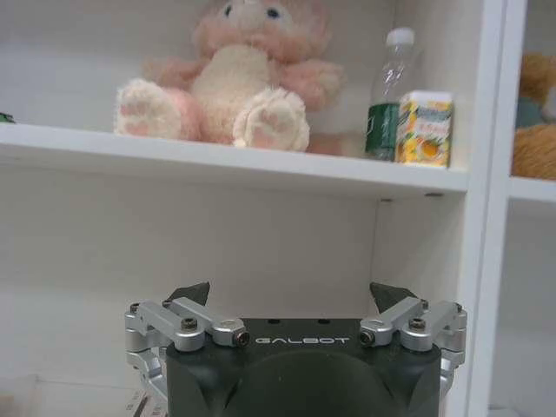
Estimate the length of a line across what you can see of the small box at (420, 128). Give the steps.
True size ≈ 5.0 cm
Edge pixels: (398, 127), (451, 130)
Apparent size = √((451 - 398)² + (130 - 127)²) = 53 px
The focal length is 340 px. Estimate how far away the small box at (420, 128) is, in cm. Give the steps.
Distance from the camera = focal length · true size / apparent size = 340 · 5.0 / 53 = 32.1 cm
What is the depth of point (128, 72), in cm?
51.9
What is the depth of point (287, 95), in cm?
31.1
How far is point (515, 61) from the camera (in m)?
0.301
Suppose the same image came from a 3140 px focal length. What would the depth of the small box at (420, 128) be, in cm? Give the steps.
Distance from the camera = focal length · true size / apparent size = 3140 · 5.0 / 53 = 296.2 cm
